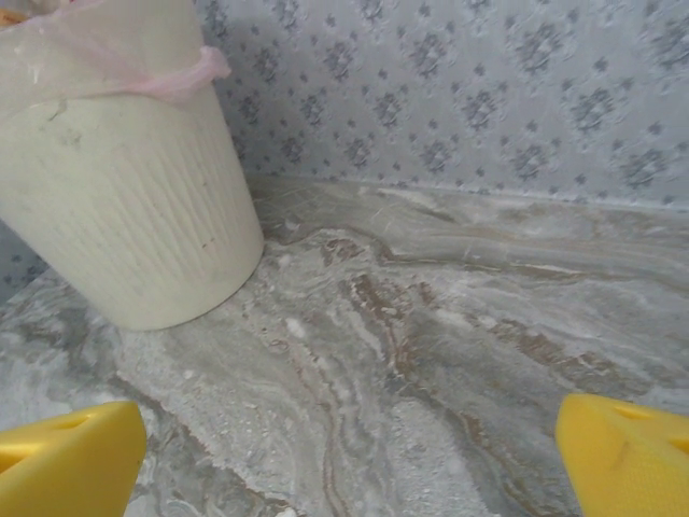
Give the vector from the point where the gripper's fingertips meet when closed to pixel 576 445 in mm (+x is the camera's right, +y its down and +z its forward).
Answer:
(47, 4, -6)

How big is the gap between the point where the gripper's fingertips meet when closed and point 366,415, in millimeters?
267

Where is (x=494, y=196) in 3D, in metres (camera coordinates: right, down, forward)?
(0.186, -0.078, 0.525)

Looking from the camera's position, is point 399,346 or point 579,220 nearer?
point 399,346

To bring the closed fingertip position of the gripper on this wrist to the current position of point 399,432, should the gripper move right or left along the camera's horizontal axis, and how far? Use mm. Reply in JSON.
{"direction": "right", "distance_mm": 41}

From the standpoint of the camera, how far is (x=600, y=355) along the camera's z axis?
33.8 cm

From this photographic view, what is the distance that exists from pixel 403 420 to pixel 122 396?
276 mm

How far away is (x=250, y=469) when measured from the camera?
12.96 inches

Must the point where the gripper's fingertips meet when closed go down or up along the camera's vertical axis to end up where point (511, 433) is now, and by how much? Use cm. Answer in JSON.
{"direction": "down", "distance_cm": 9.4}

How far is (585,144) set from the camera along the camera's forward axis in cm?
46.0

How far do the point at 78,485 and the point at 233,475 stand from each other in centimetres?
29.0

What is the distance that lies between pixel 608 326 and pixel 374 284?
8.62 inches

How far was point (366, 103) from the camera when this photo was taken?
549mm

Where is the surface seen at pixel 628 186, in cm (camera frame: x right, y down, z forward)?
(31.8, -8.1, 46.9)

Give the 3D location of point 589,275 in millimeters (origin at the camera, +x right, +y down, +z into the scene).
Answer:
(234, 16, 400)

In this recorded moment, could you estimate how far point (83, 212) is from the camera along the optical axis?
36.0 centimetres

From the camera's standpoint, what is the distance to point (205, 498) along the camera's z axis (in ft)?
1.047

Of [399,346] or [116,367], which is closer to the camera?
[399,346]

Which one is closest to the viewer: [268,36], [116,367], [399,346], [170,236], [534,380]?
[534,380]

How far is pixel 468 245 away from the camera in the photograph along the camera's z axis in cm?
46.8

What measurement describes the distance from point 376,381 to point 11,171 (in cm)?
33.8

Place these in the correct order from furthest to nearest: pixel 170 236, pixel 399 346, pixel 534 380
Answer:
pixel 170 236 → pixel 399 346 → pixel 534 380

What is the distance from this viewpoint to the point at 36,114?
30.1cm

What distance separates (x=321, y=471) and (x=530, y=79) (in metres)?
0.429

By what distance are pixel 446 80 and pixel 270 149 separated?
311 mm

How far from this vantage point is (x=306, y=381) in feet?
1.243

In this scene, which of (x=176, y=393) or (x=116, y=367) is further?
(x=116, y=367)
